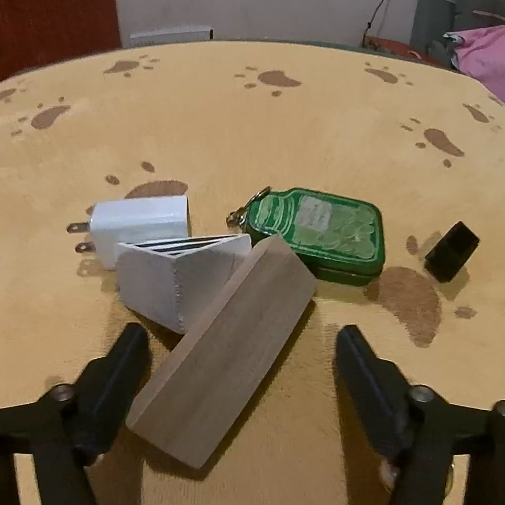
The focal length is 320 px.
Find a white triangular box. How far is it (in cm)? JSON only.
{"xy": [172, 278], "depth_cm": 10.9}
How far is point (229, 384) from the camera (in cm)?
10.0
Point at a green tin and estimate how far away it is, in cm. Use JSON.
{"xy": [324, 231], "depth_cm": 14.2}
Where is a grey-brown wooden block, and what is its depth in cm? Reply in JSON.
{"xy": [224, 354], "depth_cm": 10.2}
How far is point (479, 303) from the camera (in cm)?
14.1
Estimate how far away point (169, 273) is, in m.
0.110
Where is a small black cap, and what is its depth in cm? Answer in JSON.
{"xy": [452, 251], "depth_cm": 13.6}
